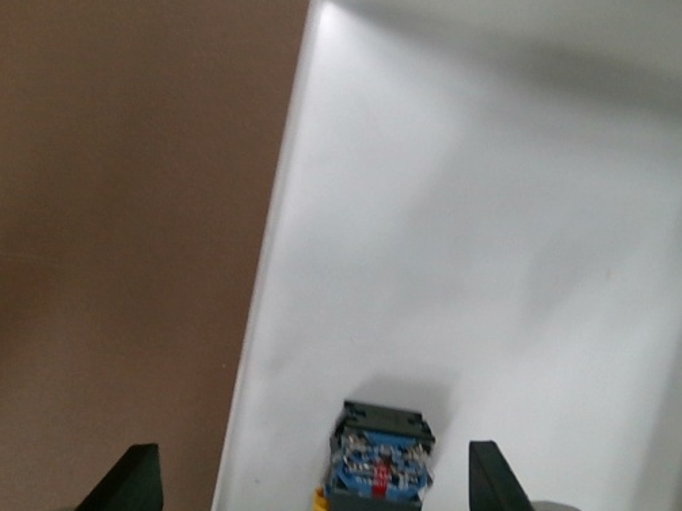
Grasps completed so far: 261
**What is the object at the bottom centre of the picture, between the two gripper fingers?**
A small item with a blue, patterned side and dark ends

**Any idea how far the spot at (305, 290) is from the spot @ (380, 469)? Reply in plain English.**
I get 88 mm.

**Depth-wise, which is further back, the spot at (475, 484) or the spot @ (380, 469)? Reply in plain English.**
I'd go with the spot @ (380, 469).

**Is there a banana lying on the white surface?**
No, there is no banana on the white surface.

**How far does the camera sit from the spot at (305, 290)? Reply in plain English.**
251 mm.

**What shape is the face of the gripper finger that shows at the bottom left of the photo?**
Roughly triangular or wedge-shaped

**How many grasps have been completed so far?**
261 grasps

**Can you tell how far the spot at (595, 27) is from the camera? Reply in plain English.**
Looks like 214 mm.

